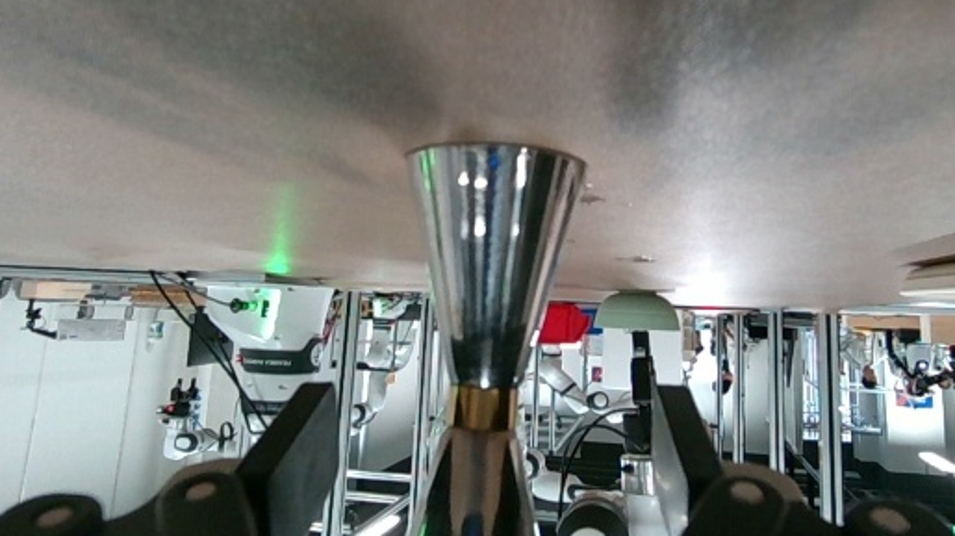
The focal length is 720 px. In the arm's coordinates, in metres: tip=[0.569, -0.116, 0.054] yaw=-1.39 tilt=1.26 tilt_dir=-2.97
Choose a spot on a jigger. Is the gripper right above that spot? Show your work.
Jigger: at (492, 273)
Spot straight below the gripper: (501, 177)
Error right in the image ≈ 0.000 m
Error up in the image ≈ 0.022 m (measured in the arm's xy plane; from this camera angle, the point appears below the landing spot)
Image right, in the arm's axes = (cos(yaw), sin(yaw)) = (cos(-1.39), sin(-1.39)) = (0.180, -0.984)
Image up, in the arm's axes = (-sin(yaw), cos(yaw)) = (0.984, 0.180)
Move = error right × image right + error up × image up = 0.000 × (0.180, -0.984) + 0.022 × (0.984, 0.180) = (0.022, 0.004) m
New position = tip + move = (0.569, -0.116) + (0.022, 0.004) = (0.591, -0.112) m
Distance to move = √(0.022² + 0.004²) = 0.022 m
Lined up (within 0.02 m)? 0.022 ≥ 0.02, so no
